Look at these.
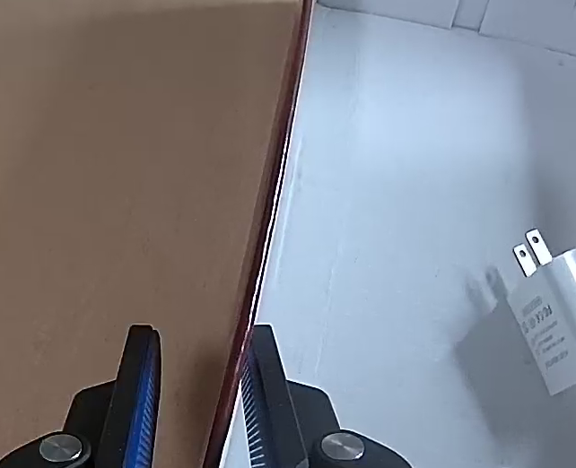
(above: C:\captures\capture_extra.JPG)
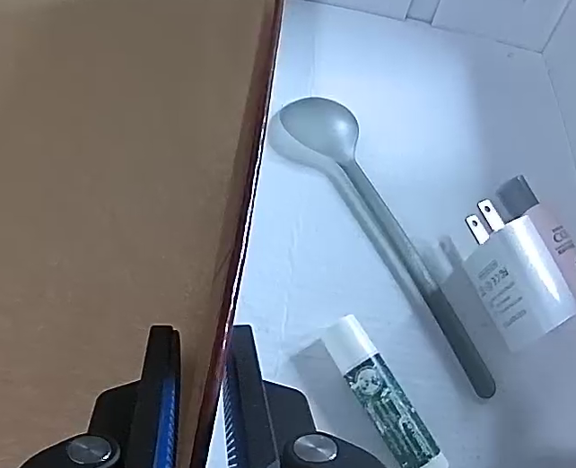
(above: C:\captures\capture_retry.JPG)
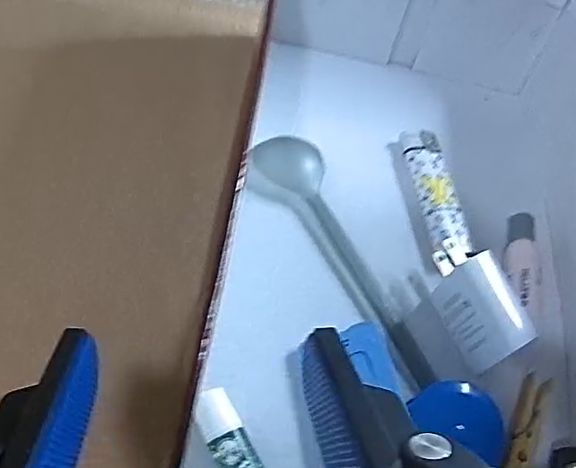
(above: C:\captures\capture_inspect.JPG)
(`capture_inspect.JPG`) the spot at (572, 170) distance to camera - 285 mm
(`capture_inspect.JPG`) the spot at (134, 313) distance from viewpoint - 234 mm
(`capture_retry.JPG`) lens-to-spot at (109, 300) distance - 207 mm
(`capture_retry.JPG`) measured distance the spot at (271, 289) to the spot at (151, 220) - 58 mm
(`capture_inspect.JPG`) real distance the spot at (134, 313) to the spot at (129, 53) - 174 mm
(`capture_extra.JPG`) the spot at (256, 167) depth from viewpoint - 245 mm
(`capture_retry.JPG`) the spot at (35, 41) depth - 269 mm
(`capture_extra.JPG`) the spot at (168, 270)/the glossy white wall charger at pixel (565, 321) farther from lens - The spot at (168, 270)
